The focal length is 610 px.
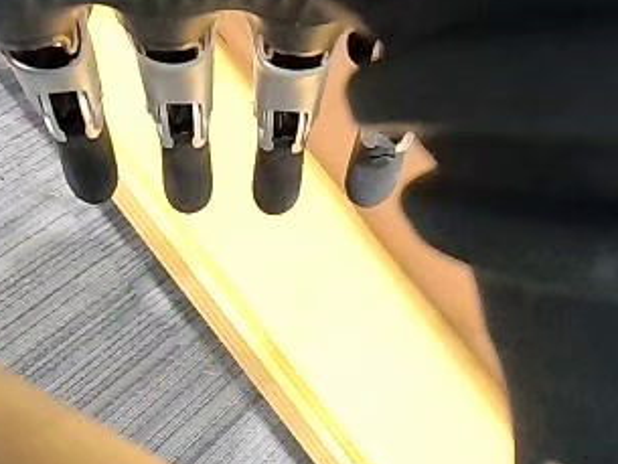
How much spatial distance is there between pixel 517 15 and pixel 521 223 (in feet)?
0.061

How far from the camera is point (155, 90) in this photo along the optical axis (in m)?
0.152

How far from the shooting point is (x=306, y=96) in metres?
0.149

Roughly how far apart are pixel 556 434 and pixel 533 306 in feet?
0.046

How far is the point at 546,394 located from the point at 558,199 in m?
0.020

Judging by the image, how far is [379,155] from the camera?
5.61 inches

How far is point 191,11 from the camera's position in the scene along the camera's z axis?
0.313 ft

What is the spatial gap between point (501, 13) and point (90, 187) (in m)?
0.131

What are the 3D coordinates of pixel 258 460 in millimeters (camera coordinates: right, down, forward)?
(-49, 227, 582)

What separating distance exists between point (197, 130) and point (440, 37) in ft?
0.372

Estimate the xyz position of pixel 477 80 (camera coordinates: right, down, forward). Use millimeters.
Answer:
(16, -14, 61)

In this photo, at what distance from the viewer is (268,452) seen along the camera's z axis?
59.0 cm

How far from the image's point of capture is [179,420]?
567 millimetres

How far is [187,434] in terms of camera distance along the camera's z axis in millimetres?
566

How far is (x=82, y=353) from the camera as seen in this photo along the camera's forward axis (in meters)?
0.556

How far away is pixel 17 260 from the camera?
1.850 feet

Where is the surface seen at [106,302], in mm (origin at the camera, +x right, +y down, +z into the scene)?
(-199, 70, 581)

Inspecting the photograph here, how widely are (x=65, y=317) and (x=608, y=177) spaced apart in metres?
0.574
